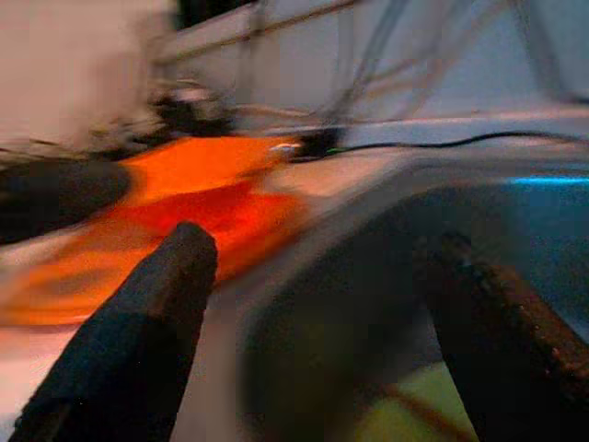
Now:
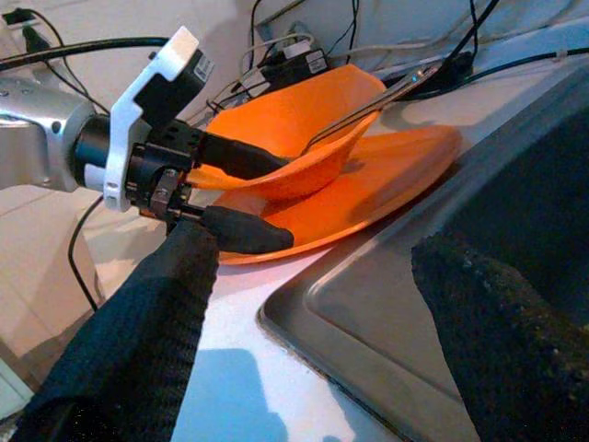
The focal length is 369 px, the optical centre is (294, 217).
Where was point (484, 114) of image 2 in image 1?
[336, 187]
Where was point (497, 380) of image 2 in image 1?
on the gripper
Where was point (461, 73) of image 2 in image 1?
[330, 145]
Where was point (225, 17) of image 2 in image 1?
[123, 49]
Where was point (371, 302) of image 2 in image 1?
hidden
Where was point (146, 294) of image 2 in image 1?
on the gripper
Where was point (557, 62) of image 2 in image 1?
[401, 151]
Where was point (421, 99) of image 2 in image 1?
[295, 163]
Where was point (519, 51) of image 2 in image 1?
[376, 136]
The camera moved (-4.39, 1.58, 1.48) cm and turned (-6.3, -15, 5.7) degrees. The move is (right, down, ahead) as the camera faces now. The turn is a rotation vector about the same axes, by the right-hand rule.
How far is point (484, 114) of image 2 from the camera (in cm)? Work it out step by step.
Same point in image 1: (336, 187)
Lens distortion: small
With the camera's turn undone = (336, 187) rotated by (6.3, 15, -5.7) degrees = (435, 133)
Parallax in x = 435 - 484 = -49 px
Pixels from centre = 435 - 294 = 141 px
Depth = (focal length × move right - pixels from centre × move ahead) / parallax = (369 × (-4.39) - 141 × 1.48) / (-49) = (-1619.91 - 208.68) / (-49) = -1828.59 / (-49) = 37.3 cm
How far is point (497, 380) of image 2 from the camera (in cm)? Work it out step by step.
Same point in image 1: it moves with the camera, so can't triangulate
Estimated depth ≈ 6.7 cm
